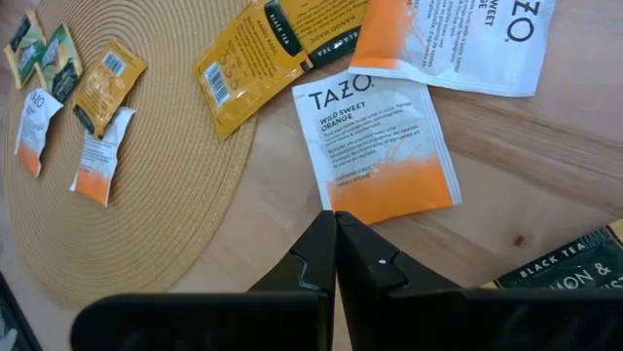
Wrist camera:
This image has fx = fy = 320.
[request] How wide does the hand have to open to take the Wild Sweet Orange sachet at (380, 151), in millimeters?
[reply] 64 mm
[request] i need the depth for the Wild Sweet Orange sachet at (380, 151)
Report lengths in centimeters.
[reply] 15.2 cm
